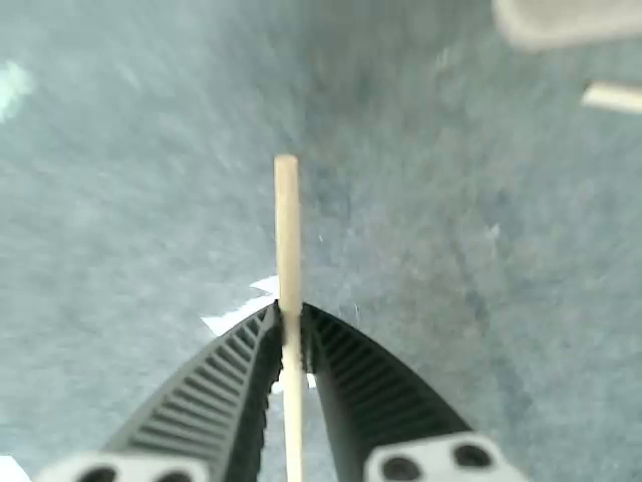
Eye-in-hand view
The distance between the lens and the grey desk at (120, 201) is 199 millimetres.
The camera depth at the point at (190, 384) is 93 millimetres.
The point at (283, 333) lies at roughly 123 millimetres from the camera.
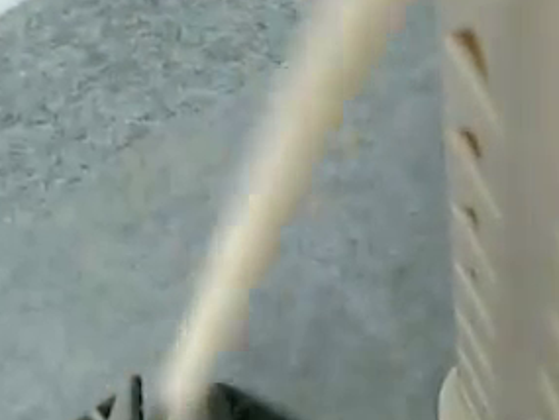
The distance between the lens and the point at (18, 383) is 232 millimetres.
The camera depth at the point at (112, 85) is 288 millimetres.
The point at (144, 159) lies at roughly 268 millimetres from the camera.
